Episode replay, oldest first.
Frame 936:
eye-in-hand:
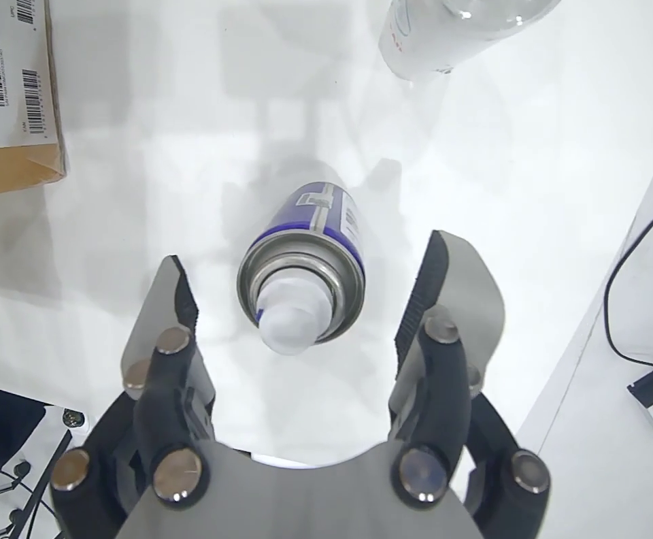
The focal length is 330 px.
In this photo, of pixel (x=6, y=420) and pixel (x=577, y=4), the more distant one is pixel (x=6, y=420).
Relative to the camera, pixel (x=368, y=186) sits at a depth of 18.1 cm.
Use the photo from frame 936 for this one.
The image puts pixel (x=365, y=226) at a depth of 19.2 cm.
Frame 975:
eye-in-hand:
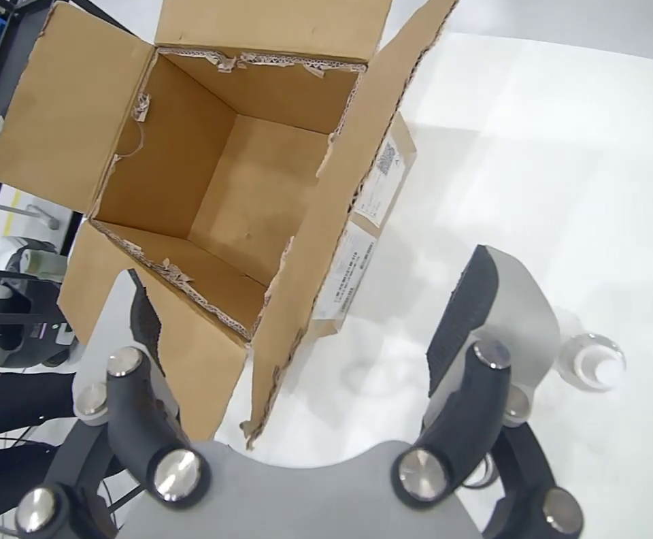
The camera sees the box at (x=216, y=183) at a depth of 50.3 cm.
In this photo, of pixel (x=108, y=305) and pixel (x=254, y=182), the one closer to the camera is pixel (x=108, y=305).
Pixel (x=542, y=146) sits 31.4 cm from the camera.
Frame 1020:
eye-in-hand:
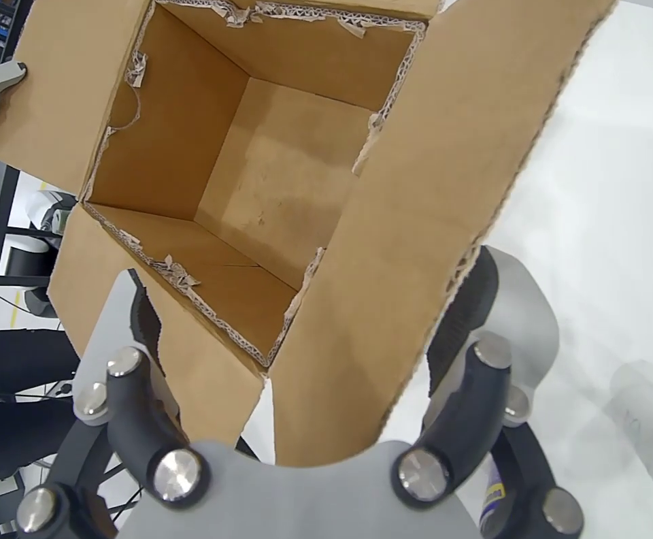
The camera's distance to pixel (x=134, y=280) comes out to 10.1 cm.
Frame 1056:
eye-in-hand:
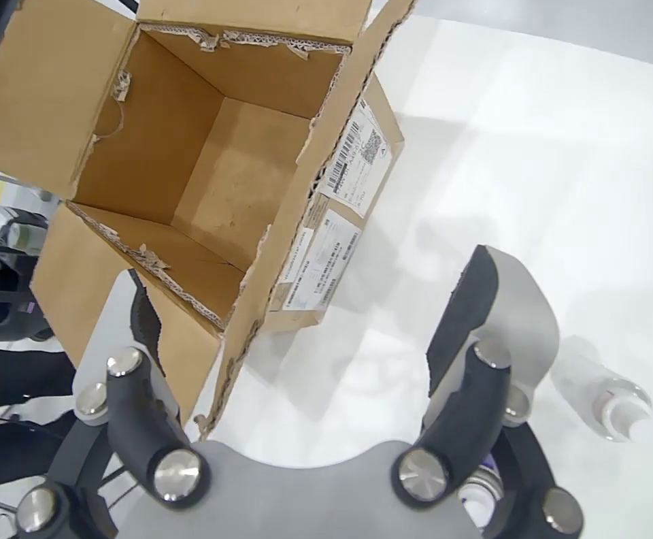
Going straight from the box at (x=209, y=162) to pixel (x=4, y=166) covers 23.7 cm.
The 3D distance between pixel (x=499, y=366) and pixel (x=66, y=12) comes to 50.2 cm.
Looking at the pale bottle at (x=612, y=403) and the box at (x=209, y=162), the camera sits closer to the pale bottle.
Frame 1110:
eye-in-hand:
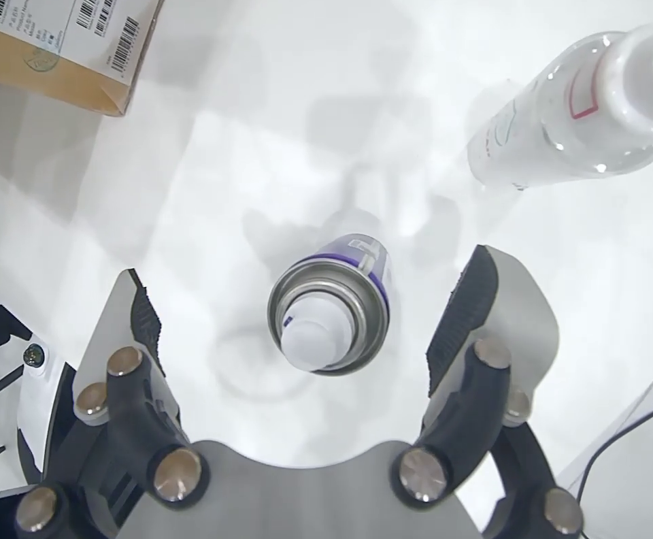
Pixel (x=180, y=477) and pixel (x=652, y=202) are 22.8 cm apart.
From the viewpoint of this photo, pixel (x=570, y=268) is 17.6 cm away.
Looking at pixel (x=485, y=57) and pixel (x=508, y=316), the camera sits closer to pixel (x=508, y=316).
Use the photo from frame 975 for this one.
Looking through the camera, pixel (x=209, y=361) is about 27.2 cm away.
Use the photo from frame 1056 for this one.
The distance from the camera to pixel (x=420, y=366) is 34.1 cm.
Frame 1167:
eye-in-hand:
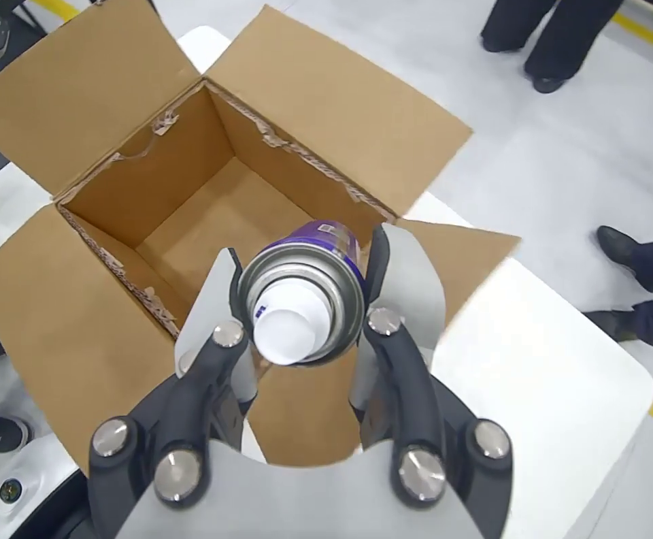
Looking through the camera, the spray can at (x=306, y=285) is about 9.2 cm away.
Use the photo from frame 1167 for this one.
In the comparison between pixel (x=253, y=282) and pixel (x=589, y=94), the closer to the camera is pixel (x=253, y=282).
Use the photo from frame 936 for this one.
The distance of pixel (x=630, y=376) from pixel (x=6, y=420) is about 162.0 cm.
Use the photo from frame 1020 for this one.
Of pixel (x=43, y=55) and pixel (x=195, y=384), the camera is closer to pixel (x=195, y=384).
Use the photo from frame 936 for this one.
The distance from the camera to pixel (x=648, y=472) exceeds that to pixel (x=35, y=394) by 77.4 cm.
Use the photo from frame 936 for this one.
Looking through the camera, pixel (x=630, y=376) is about 88.4 cm away.
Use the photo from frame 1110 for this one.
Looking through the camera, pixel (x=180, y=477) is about 5.8 cm away.
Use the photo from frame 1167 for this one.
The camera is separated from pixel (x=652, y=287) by 100.1 cm.
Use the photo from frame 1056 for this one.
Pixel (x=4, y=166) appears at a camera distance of 33.3 cm.
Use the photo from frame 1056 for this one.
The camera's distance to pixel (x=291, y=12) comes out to 22.8 cm.
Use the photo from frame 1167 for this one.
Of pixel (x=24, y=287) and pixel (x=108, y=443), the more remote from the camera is pixel (x=24, y=287).
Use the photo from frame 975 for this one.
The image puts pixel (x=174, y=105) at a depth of 41.6 cm.
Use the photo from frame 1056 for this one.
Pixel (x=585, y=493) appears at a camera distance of 27.5 cm.
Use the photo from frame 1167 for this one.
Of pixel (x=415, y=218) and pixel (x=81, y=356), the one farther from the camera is pixel (x=415, y=218).
